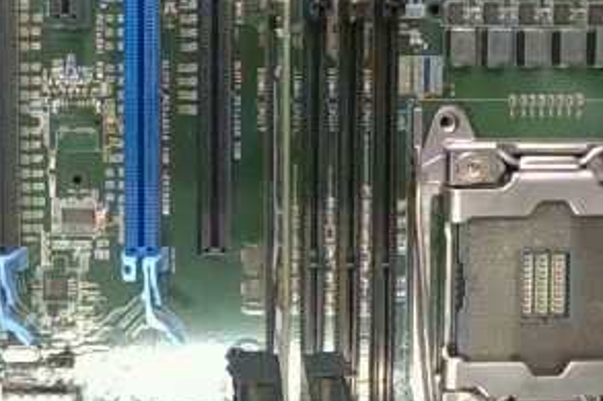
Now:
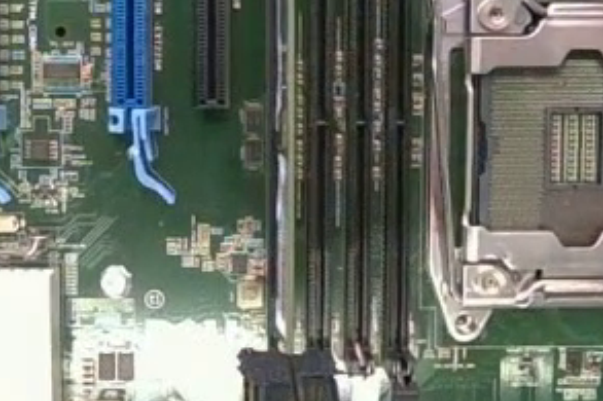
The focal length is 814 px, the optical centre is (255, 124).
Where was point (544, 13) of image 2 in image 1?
[516, 165]
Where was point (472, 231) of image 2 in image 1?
[451, 362]
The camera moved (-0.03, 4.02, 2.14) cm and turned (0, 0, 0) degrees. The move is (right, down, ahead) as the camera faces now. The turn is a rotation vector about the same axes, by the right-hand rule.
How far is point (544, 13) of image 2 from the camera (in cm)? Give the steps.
Match in image 1: (516, 165)
Lens distortion: small
Without the rotation = (516, 165) rotated by (0, 0, 0) degrees = (516, 165)
Disparity in y = 165 - 13 = 152 px
Pixels from centre = 165 - 124 = 41 px
Depth = (focal length * move down - pixels from centre * move ahead) / disparity = (814 * 4.02 - 41 * 2.14) / 152 = (3272.28 - 87.74) / 152 = 3184.54 / 152 = 21.0 cm
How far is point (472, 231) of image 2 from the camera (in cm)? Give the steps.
Match in image 1: (451, 362)
Lens distortion: small
Without the rotation = (451, 362) rotated by (0, 0, 0) degrees = (451, 362)
Disparity in y = 362 - 231 = 131 px
Pixels from centre = 362 - 124 = 238 px
Depth = (focal length * move down - pixels from centre * move ahead) / disparity = (814 * 4.02 - 238 * 2.14) / 131 = (3272.28 - 509.32) / 131 = 2762.96 / 131 = 21.1 cm
